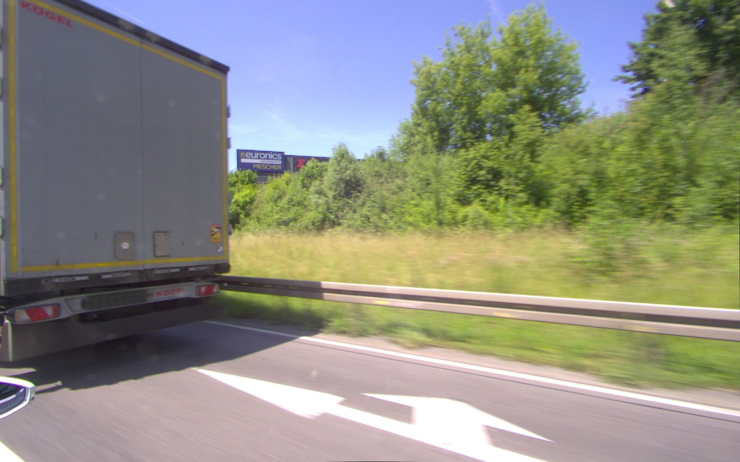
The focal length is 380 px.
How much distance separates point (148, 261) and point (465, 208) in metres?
17.5

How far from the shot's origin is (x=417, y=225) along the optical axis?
20.9 metres

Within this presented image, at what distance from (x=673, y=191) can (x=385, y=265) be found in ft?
40.4

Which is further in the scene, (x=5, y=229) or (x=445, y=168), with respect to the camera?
(x=445, y=168)

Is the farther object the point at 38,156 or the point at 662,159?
the point at 662,159

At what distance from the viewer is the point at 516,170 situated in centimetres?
1827

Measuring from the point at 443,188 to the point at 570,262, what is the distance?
14889 millimetres

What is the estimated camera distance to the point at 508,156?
66.4 feet

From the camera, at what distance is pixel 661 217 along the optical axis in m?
14.1

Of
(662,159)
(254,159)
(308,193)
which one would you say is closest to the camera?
(662,159)

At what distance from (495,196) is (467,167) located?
7.39 feet

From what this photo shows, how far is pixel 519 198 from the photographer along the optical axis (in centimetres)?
1787

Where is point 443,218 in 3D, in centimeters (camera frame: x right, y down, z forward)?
(391, -100, 2027)

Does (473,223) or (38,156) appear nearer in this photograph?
(38,156)

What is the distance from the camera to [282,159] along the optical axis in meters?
58.8

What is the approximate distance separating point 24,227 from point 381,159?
26.3 metres

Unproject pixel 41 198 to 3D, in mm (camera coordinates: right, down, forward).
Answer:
(-2962, -342, 3411)

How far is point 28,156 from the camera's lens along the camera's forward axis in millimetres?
3318

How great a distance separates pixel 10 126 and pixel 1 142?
0.73 feet

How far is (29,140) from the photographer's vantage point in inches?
130

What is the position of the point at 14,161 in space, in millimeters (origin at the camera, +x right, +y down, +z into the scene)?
(-3108, -642, 3308)

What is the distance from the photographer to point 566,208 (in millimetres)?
16090

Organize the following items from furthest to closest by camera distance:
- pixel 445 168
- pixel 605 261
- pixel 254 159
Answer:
pixel 254 159 → pixel 445 168 → pixel 605 261
